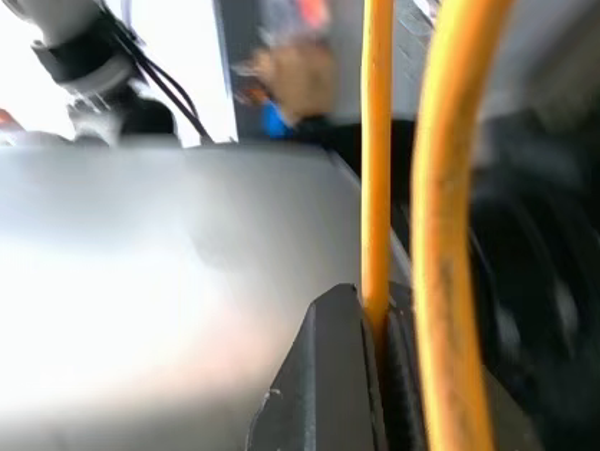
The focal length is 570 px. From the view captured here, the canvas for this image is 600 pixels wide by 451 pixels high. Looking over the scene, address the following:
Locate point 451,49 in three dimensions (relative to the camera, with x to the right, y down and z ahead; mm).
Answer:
(16, -18, 59)

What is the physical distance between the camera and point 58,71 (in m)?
0.37

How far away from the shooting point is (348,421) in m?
0.06

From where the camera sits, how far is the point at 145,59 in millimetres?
395

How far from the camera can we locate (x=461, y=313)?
59mm

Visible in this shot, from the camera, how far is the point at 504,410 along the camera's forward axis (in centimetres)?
6.6

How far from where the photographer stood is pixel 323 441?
0.06m

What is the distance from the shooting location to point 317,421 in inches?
2.42

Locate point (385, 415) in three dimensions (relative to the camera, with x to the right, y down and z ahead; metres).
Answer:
(0.011, 0.025, 0.072)

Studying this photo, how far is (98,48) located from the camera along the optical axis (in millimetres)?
370

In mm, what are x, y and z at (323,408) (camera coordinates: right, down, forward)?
(3, 21, 63)

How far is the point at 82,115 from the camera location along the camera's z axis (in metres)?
0.39
